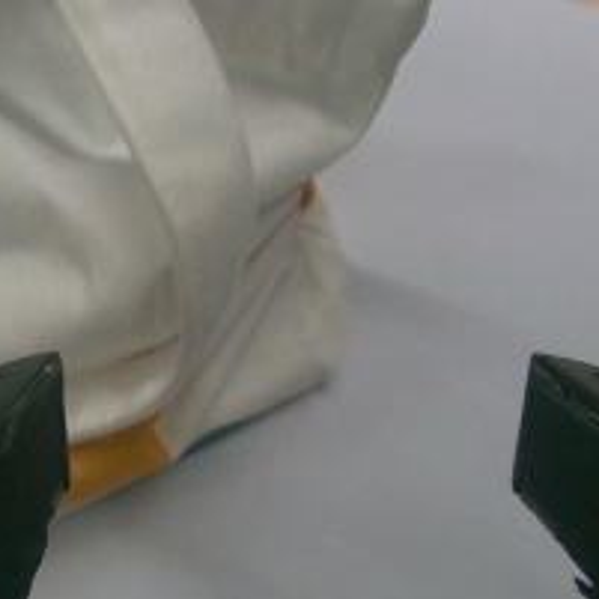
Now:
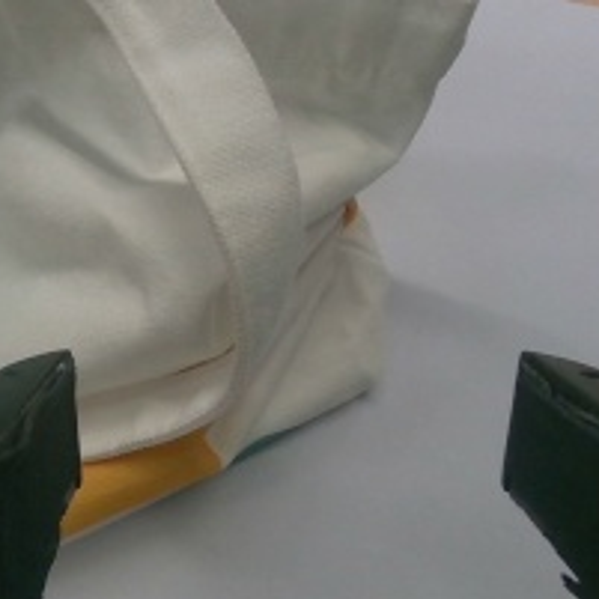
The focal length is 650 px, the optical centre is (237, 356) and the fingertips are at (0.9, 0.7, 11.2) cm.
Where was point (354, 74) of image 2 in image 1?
[311, 50]
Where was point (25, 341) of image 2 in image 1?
out of view
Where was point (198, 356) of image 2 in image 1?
[144, 342]
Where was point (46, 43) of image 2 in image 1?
out of view
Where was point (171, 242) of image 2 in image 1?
[115, 222]
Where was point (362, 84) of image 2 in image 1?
[320, 61]
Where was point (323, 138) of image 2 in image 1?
[278, 117]
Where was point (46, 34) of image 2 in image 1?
out of view
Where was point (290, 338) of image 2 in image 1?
[243, 325]
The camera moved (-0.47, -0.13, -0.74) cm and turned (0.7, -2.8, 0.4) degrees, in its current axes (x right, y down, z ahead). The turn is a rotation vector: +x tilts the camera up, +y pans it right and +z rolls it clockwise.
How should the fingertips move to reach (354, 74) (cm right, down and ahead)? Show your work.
Same point in image 1: (311, 50)
Lens distortion: small, but the parallax is too slight for a reliable depth
Depth ≈ 18.4 cm
Right of the camera = (x − centre x) × depth ÷ focal length = (354 − 237) × 18.4 ÷ 650 = 3.3 cm
Down from the camera = (y − centre y) × depth ÷ focal length = (74 − 356) × 18.4 ÷ 650 = -8.0 cm
Offset = (right, down, depth) − fingertips = (3.3, -8.0, 18.4) − (0.9, 0.7, 11.2) = (2.4, -8.7, 7.2) cm
Between the fingers? no
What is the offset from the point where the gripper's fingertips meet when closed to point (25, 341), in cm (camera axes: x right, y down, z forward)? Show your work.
Same point in image 1: out of view, so can't triangulate
Depth ≈ 18.5 cm
Right of the camera = (x − centre x) × depth ÷ focal length = (25 − 237) × 18.5 ÷ 650 = -6.0 cm
Down from the camera = (y − centre y) × depth ÷ focal length = (341 − 356) × 18.5 ÷ 650 = -0.4 cm
Offset = (right, down, depth) − fingertips = (-6.0, -0.4, 18.5) − (0.9, 0.7, 11.2) = (-6.9, -1.1, 7.3) cm
Between the fingers? no
